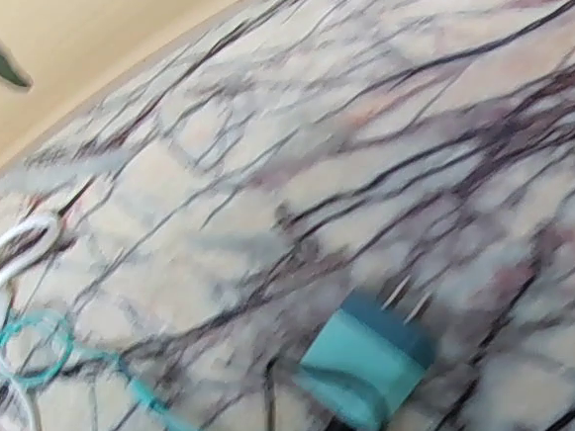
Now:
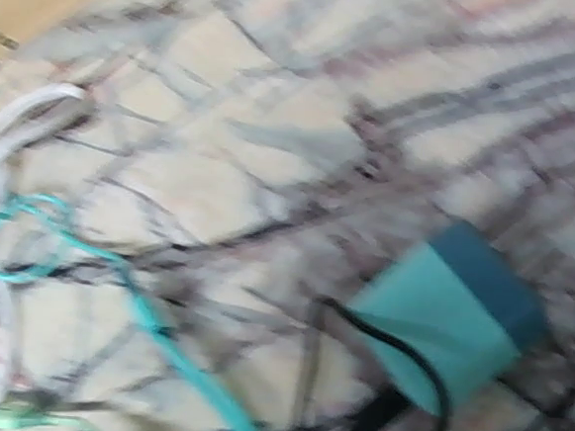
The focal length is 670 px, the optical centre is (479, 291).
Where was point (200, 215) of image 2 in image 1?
[172, 311]
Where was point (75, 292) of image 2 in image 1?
[82, 385]
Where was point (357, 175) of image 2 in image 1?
[288, 264]
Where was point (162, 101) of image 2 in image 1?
[124, 221]
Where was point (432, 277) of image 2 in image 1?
[353, 332]
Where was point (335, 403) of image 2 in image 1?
out of view
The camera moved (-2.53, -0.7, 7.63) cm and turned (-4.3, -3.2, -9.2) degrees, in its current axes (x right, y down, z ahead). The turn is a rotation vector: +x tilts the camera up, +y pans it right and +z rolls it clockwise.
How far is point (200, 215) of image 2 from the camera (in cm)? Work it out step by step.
In image 1: (172, 311)
Lens distortion: too large to triangulate
Depth ≈ 26.2 cm
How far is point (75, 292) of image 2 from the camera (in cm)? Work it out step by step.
In image 1: (82, 385)
Lens distortion: too large to triangulate
Depth ≈ 27.0 cm
